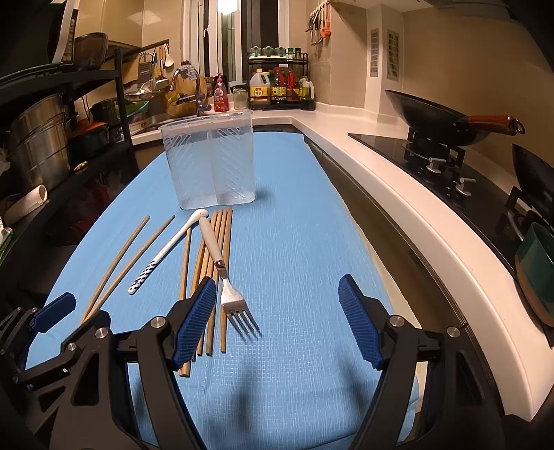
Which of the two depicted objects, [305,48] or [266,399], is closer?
[266,399]

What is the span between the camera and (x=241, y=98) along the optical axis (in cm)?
125.2

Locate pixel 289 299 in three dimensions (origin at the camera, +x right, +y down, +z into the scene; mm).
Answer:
(13, 77, 214)

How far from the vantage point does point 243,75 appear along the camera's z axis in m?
1.245

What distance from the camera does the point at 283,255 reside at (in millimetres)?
268

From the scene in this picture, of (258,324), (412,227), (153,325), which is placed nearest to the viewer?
(153,325)

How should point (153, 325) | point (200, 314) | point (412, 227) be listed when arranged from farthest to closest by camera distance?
point (412, 227) > point (200, 314) > point (153, 325)

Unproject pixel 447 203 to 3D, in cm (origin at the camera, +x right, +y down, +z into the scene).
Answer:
(28.0, -3.9, 26.3)

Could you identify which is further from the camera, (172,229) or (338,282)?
(172,229)

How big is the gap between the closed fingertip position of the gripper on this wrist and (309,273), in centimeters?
12.0

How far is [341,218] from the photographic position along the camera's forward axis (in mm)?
328

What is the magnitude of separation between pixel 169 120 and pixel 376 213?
4.765 ft

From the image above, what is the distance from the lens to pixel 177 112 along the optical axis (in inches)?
46.67

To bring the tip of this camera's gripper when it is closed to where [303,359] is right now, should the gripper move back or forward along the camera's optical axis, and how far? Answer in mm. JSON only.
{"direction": "forward", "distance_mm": 31}

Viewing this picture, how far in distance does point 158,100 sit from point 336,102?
3.837 ft

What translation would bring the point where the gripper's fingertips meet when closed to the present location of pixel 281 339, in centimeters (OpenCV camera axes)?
(0.3, 6.8, 4.9)

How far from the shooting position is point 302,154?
576 mm

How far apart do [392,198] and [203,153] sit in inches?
11.96

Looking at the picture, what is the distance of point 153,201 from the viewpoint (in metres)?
0.389

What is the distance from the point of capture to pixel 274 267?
252 millimetres

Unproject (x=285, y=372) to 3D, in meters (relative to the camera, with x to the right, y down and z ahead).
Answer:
(0.007, 0.125, 0.151)

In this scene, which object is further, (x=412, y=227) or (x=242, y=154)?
(x=242, y=154)

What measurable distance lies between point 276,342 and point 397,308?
15.3cm

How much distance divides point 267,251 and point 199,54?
1.652m

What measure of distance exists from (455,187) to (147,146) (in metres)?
1.173

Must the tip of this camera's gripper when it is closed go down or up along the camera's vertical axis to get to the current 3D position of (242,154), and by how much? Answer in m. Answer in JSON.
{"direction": "up", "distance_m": 0.152}

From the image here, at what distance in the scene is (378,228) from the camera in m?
0.362
